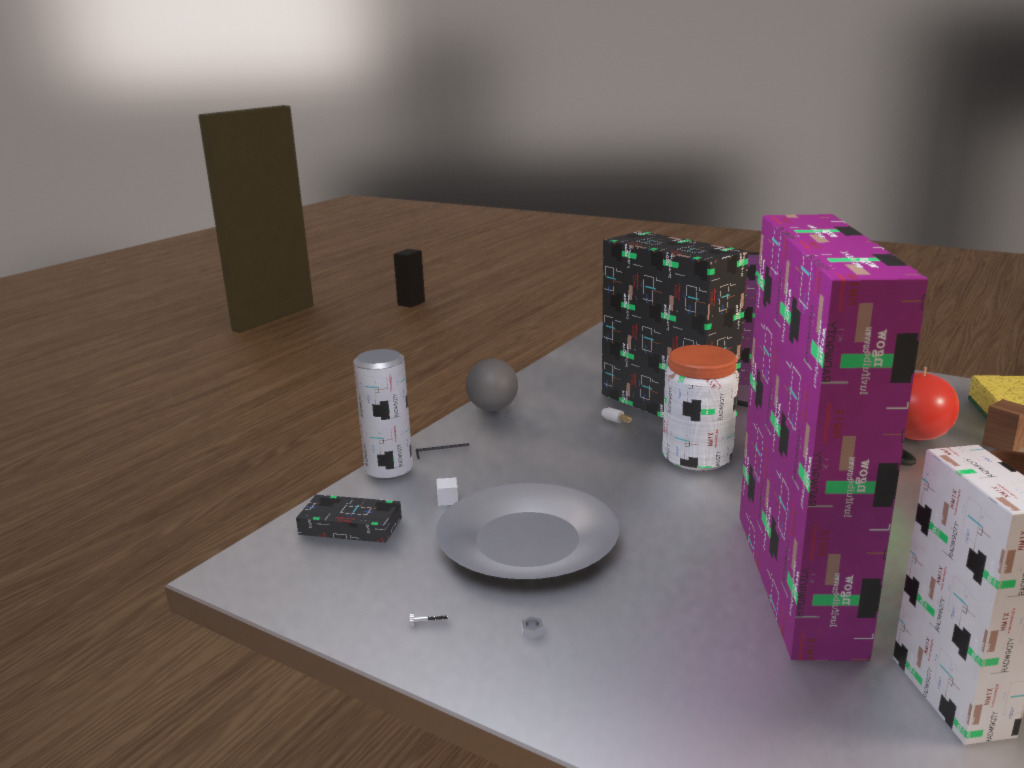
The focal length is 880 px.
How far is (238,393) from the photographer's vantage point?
3.149 m

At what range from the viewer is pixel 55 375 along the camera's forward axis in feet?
11.082

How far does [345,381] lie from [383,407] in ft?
7.761

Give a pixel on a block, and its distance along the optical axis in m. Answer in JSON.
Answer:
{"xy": [1004, 426], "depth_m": 0.960}

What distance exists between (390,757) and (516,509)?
0.879 m

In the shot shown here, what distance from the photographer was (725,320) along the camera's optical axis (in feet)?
3.303

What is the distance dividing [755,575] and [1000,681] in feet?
0.746

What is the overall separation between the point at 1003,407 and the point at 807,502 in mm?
490

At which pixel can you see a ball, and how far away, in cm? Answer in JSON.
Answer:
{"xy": [491, 385], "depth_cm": 107.2}

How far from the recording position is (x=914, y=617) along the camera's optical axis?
624mm

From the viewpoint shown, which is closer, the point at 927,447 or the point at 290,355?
the point at 927,447

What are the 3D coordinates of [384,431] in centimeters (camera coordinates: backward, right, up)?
(-92.3, -13.4, -5.0)

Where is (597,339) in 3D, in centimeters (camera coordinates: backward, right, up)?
(-136.0, 13.3, 6.9)

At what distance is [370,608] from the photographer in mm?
735

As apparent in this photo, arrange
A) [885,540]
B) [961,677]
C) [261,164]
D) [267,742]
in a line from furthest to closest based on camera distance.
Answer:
1. [261,164]
2. [267,742]
3. [885,540]
4. [961,677]

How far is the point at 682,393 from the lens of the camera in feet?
3.009

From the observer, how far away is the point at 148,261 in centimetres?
511.4

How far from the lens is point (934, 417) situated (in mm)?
958

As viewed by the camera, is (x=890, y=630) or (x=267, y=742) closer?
(x=890, y=630)
